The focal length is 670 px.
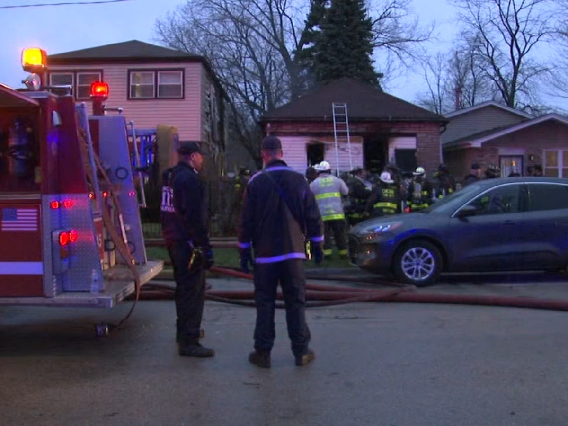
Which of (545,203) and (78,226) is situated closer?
(78,226)

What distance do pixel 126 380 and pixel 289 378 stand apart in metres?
1.30

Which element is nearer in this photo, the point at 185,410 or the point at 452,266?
the point at 185,410

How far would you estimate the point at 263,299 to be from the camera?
5490 millimetres

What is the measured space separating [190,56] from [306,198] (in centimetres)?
2112

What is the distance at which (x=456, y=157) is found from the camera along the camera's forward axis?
27202mm

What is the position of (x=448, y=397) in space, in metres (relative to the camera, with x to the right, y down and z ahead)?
(1.22, 1.37, 4.87)

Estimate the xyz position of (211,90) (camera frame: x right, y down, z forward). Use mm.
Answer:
(-3196, -5437, 29826)

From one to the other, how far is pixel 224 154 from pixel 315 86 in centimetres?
611

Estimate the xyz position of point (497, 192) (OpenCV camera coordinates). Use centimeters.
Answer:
(316, -31, 972)

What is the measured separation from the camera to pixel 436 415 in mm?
4536

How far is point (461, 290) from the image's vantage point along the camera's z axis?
930 centimetres

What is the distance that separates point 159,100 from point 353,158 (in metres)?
8.15

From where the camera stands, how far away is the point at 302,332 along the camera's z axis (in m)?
5.56

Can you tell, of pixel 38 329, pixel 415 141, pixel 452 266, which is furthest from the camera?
pixel 415 141

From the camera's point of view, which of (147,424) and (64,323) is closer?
(147,424)

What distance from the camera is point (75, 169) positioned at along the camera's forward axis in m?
6.00

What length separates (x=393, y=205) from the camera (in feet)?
38.6

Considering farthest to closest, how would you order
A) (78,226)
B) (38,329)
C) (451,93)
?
(451,93)
(38,329)
(78,226)

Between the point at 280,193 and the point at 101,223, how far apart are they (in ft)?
6.83

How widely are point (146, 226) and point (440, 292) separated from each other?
863cm

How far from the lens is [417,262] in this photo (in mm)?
9519

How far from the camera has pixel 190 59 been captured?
25.7 m
